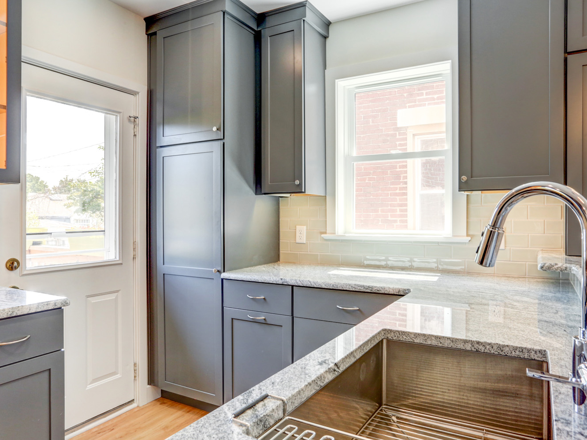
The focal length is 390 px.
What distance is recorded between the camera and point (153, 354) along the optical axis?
2740mm

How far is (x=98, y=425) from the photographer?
2.41 meters

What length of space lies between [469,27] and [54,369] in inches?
98.8

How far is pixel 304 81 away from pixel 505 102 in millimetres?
1213

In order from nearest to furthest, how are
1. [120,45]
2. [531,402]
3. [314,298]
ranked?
[531,402] < [314,298] < [120,45]

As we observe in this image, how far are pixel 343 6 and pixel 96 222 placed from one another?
2.14 m

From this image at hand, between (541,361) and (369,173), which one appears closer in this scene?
(541,361)

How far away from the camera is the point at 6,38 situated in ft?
5.73

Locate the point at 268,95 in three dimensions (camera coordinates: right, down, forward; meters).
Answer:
(-0.17, -0.86, 2.72)

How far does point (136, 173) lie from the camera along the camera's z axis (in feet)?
8.89

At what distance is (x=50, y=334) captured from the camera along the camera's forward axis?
161 centimetres

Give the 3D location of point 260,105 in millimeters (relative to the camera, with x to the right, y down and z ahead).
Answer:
(-235, -807, 2789)

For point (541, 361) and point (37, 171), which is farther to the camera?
point (37, 171)

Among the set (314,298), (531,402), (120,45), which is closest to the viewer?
(531,402)

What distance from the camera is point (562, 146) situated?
72.2 inches

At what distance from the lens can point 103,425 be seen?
7.91 ft

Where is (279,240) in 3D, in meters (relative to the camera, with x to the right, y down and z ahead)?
(-0.11, 0.16, 3.05)

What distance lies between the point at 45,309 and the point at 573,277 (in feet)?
7.40

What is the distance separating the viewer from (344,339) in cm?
106

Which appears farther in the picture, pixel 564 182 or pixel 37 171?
pixel 37 171

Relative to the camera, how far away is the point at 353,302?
206cm

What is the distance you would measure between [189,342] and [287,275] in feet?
2.74

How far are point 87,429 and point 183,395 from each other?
0.58 metres
